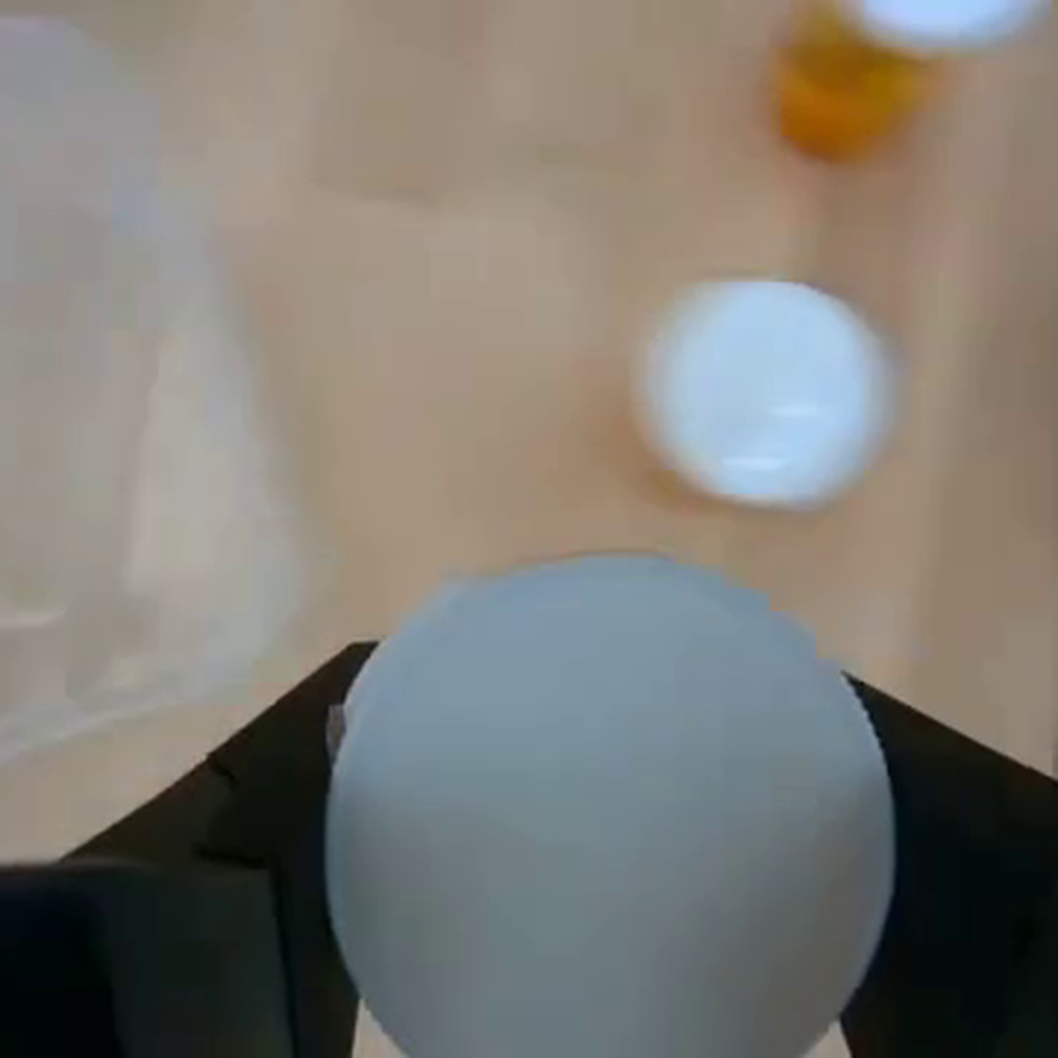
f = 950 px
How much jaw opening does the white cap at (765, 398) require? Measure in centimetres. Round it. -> 5 centimetres
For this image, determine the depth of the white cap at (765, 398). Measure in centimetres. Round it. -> 18 centimetres
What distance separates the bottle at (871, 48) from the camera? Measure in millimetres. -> 207 millimetres
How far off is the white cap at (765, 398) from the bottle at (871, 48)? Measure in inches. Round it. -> 3 inches
